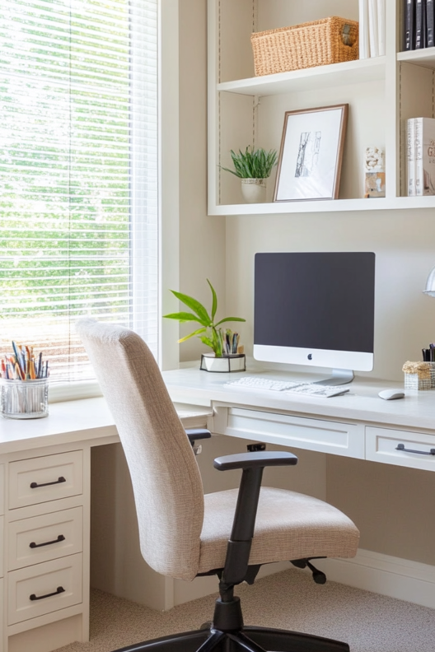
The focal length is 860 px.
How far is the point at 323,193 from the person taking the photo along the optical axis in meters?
3.13

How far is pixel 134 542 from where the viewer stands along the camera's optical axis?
3085 millimetres

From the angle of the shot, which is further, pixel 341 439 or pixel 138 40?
pixel 138 40

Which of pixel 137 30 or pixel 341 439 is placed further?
pixel 137 30

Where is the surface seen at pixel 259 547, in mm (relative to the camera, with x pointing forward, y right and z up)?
(2217, 107, -561)

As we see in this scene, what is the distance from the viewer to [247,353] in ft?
11.7

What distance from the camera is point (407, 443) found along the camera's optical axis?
2396 millimetres

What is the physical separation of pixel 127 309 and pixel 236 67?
1101mm

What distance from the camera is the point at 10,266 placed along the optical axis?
2.98m

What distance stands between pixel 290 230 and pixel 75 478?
130 centimetres

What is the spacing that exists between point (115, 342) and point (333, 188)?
1322 millimetres

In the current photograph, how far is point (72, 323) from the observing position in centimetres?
320

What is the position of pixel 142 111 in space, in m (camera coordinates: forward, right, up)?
(3.33, -0.29, 0.83)

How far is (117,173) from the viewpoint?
3278 millimetres

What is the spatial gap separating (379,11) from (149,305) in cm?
140

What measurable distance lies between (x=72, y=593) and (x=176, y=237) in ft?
4.55

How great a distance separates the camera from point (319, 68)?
2961mm

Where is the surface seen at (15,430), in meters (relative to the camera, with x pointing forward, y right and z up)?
(2.66, -0.60, -0.31)

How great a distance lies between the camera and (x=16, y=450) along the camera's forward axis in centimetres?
254

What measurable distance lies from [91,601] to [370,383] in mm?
1246
